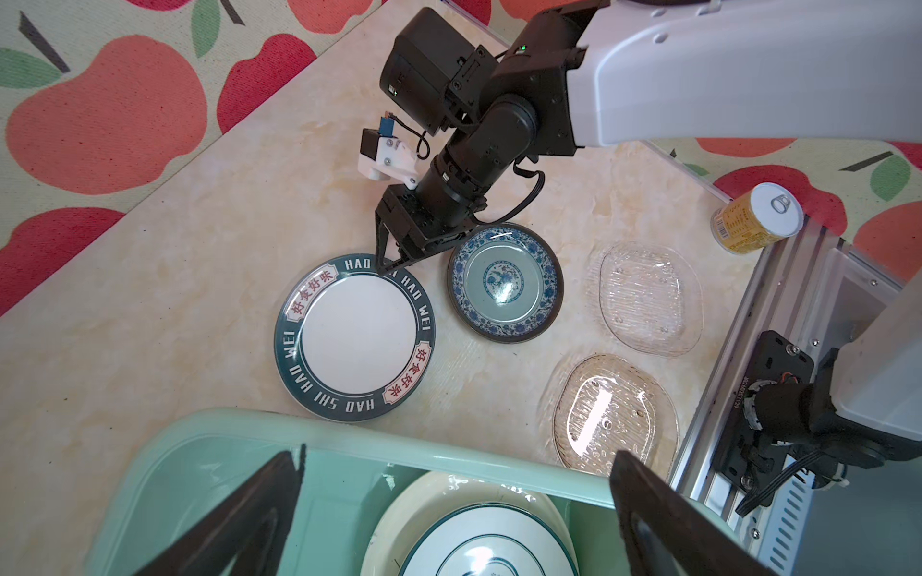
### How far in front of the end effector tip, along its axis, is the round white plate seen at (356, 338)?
0.252 m

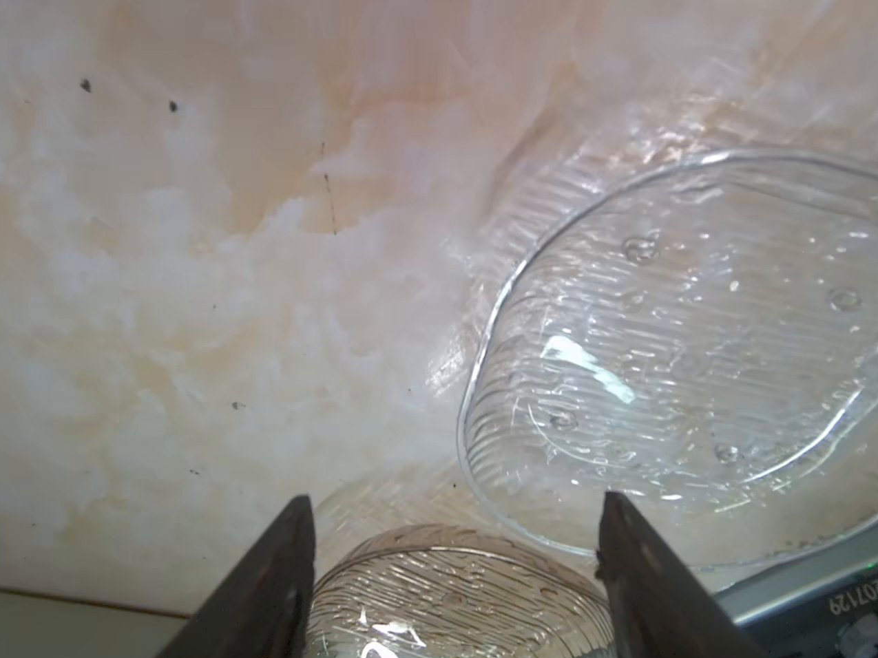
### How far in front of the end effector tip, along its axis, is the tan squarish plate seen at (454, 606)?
0.070 m

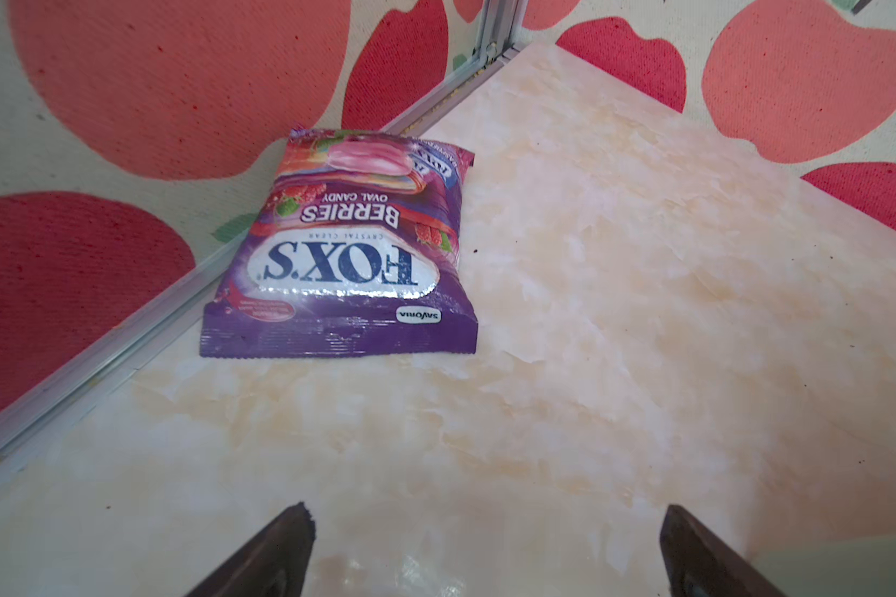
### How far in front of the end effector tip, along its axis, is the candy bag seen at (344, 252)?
0.116 m

